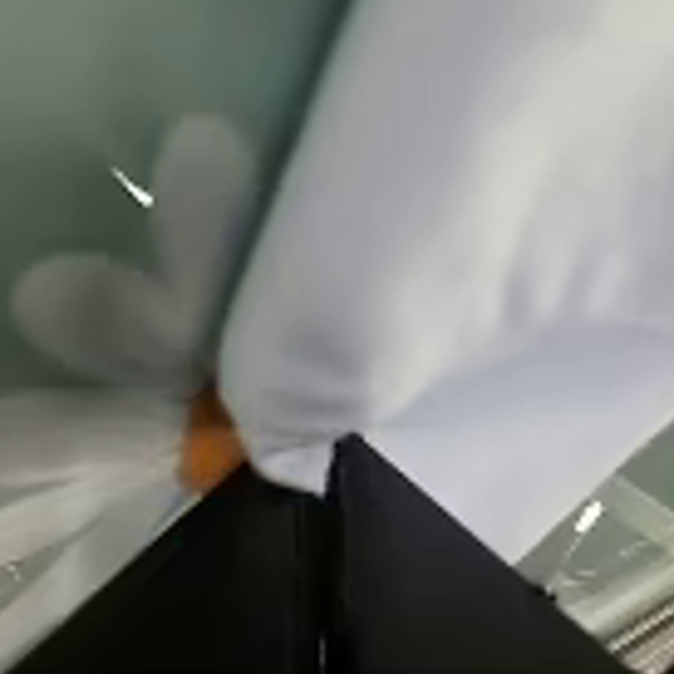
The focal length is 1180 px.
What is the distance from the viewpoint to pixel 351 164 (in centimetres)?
14.3

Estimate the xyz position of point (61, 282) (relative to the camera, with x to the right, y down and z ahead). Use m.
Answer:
(-0.030, -0.006, 0.128)

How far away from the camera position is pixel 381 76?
0.136m

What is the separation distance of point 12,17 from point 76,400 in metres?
0.054

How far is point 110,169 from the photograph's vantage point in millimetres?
122

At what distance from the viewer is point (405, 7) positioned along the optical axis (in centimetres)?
13.1

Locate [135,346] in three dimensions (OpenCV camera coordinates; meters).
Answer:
(-0.024, 0.001, 0.144)

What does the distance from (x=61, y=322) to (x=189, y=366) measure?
0.082ft

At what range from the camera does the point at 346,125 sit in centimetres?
13.9

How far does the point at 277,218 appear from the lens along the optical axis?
0.145m

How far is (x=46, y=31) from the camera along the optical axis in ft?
0.351

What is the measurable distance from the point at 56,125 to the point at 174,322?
3.7 cm

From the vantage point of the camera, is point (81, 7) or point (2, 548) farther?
point (2, 548)

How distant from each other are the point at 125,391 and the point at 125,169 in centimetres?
3.5

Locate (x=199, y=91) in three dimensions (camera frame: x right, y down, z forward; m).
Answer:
(-0.014, -0.026, 0.123)

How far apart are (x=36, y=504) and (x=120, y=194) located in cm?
4.6

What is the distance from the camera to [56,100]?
11.2cm

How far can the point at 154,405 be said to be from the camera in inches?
6.04
